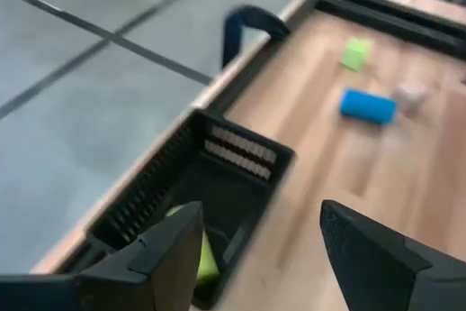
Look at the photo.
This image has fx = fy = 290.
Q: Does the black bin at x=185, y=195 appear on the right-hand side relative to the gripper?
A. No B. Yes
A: A. No
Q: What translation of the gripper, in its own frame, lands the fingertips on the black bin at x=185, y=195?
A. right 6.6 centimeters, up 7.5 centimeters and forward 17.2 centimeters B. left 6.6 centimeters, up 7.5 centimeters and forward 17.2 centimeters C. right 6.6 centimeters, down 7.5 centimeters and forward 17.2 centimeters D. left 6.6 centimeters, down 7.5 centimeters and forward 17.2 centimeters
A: D. left 6.6 centimeters, down 7.5 centimeters and forward 17.2 centimeters
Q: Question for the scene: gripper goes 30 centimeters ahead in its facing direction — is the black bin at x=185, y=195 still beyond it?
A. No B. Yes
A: A. No
